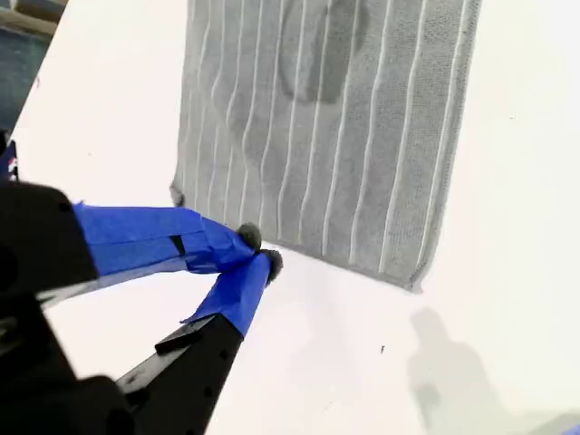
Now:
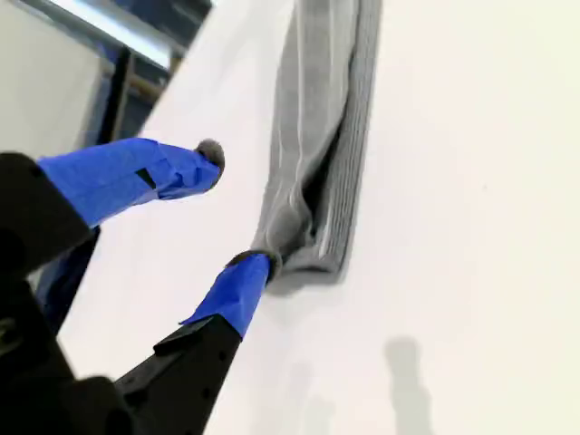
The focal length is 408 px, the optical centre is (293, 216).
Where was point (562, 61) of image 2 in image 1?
out of view
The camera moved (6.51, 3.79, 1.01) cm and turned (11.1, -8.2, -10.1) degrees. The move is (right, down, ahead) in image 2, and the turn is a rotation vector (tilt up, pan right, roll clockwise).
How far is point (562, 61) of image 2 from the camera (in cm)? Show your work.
Match in image 1: out of view, so can't triangulate
Estimated depth ≈ 16.6 cm
